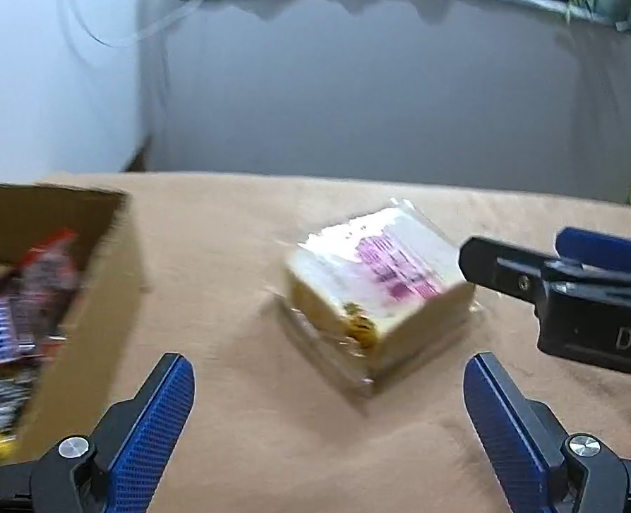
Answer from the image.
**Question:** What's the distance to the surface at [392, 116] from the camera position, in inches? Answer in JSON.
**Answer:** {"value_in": 30.3}

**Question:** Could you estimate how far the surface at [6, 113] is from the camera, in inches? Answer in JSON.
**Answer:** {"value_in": 12.7}

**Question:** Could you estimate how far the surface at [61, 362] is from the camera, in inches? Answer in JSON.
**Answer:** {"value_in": 6.0}

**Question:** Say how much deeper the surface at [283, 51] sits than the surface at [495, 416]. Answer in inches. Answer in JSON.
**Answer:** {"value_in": 23.9}

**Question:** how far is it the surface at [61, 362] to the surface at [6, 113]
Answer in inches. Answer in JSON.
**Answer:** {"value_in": 12.4}

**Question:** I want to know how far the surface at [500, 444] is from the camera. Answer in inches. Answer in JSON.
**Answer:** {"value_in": 3.4}

